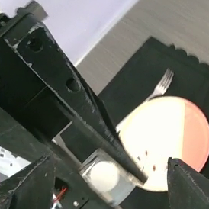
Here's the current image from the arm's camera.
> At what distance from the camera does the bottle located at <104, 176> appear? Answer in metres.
0.181
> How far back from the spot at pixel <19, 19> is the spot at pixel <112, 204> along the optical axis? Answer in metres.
0.026
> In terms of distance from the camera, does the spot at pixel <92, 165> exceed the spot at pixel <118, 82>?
no
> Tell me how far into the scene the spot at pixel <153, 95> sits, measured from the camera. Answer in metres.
0.703
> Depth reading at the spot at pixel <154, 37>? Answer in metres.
0.783
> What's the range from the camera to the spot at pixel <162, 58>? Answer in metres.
0.738
